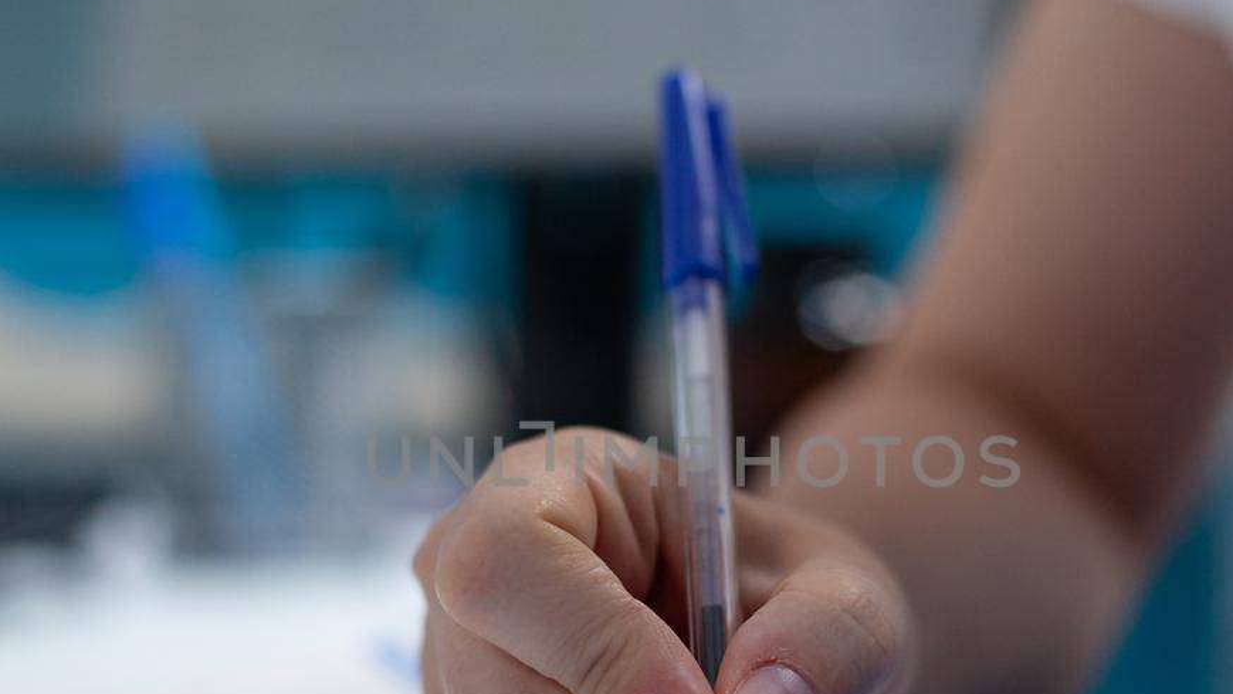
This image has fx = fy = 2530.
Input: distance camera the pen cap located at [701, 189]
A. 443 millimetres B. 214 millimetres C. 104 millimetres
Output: A. 443 millimetres
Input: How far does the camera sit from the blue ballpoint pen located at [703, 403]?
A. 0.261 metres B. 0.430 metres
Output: B. 0.430 metres
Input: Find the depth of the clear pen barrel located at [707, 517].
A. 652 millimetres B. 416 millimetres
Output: B. 416 millimetres
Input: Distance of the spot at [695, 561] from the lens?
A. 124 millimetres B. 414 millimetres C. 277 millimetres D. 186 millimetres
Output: B. 414 millimetres
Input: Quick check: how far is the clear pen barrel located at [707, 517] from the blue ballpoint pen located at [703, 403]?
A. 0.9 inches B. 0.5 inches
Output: A. 0.9 inches
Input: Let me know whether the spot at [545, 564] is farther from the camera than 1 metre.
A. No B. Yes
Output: A. No
